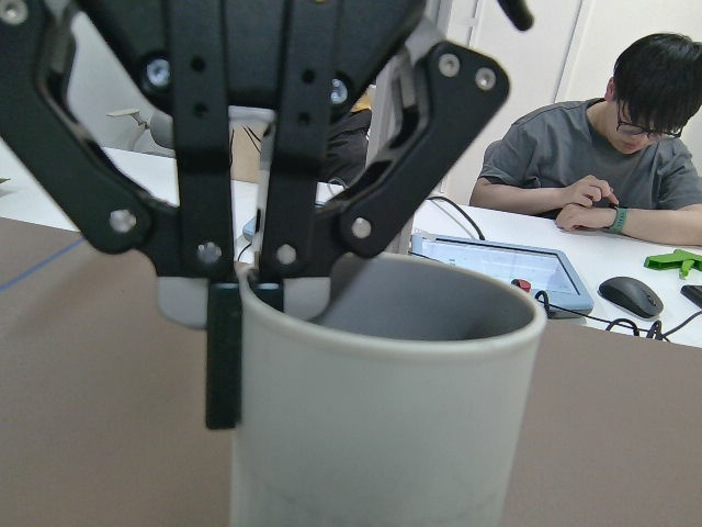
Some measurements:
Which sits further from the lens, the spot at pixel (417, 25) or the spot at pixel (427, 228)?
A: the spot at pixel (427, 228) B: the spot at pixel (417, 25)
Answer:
A
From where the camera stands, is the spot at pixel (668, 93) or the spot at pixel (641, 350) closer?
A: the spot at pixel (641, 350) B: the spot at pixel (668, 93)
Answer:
A
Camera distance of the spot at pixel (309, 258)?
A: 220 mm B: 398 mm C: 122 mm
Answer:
C
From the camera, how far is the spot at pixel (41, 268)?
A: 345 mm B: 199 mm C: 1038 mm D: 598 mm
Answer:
D
